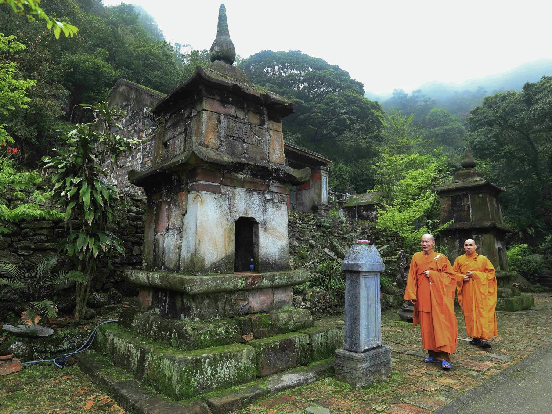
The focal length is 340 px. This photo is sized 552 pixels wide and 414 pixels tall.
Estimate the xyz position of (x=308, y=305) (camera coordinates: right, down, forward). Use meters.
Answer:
(0.77, 2.38, 8.30)

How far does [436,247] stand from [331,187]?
560 inches

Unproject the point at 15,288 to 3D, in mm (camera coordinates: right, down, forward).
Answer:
(-3903, 1224, 4929)

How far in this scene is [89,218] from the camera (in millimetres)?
4657

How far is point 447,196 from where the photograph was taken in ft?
36.1

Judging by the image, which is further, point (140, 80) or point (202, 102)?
point (140, 80)

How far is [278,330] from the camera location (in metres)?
4.27

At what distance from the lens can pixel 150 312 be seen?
14.3 ft

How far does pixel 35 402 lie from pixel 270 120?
4.35 metres

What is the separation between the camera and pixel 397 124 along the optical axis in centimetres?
2871

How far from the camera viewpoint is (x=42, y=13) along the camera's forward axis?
2184mm

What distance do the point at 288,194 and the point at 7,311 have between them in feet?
14.6

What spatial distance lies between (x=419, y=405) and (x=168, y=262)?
126 inches

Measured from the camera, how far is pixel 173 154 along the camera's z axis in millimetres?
4657

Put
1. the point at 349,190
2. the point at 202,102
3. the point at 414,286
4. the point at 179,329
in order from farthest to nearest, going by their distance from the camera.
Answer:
1. the point at 349,190
2. the point at 414,286
3. the point at 202,102
4. the point at 179,329

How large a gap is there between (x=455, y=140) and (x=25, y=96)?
38653mm

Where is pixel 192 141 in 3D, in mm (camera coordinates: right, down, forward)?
(-1023, -803, 4109)

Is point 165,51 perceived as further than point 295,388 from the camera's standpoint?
Yes

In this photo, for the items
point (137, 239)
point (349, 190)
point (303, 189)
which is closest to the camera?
point (137, 239)

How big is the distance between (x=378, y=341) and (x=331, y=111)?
2539 centimetres

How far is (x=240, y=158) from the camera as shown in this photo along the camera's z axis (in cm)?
440

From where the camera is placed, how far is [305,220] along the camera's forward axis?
10.7 m

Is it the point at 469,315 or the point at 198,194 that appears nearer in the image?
the point at 198,194
